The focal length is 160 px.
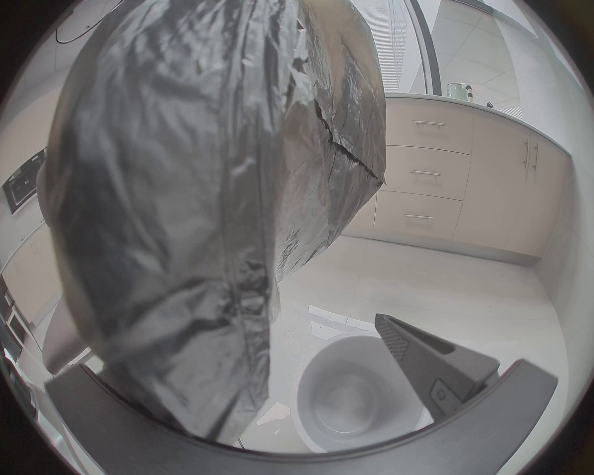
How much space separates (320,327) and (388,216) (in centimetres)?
64.7

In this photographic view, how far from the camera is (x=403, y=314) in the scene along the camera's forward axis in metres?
0.50

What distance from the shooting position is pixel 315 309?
60.0 cm

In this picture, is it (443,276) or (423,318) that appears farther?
(443,276)

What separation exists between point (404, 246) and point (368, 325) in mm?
587

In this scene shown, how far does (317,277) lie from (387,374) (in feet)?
1.70

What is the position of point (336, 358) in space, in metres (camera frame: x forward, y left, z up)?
(0.285, -0.082, -0.256)

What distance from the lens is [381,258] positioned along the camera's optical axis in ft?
2.63

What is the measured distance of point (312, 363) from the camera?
9.54 inches

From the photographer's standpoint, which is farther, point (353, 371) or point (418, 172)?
point (418, 172)

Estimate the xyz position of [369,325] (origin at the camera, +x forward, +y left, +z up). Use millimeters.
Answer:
(502, -259, -311)

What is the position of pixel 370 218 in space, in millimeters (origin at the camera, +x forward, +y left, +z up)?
(840, -406, 112)

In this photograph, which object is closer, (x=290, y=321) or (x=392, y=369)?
(x=392, y=369)

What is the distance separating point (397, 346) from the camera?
0.216ft

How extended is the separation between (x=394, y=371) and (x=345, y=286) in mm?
450

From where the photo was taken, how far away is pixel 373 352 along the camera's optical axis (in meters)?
0.26

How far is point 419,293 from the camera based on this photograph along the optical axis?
0.57 meters

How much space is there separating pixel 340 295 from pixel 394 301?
9.02 inches

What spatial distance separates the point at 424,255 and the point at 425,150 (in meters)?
0.55

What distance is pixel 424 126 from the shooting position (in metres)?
0.49

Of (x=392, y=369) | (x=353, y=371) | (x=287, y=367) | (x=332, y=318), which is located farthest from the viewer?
(x=332, y=318)

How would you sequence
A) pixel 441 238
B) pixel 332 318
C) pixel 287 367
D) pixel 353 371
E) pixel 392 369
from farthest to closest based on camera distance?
pixel 441 238 → pixel 332 318 → pixel 287 367 → pixel 353 371 → pixel 392 369

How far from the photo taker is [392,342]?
7.1 cm
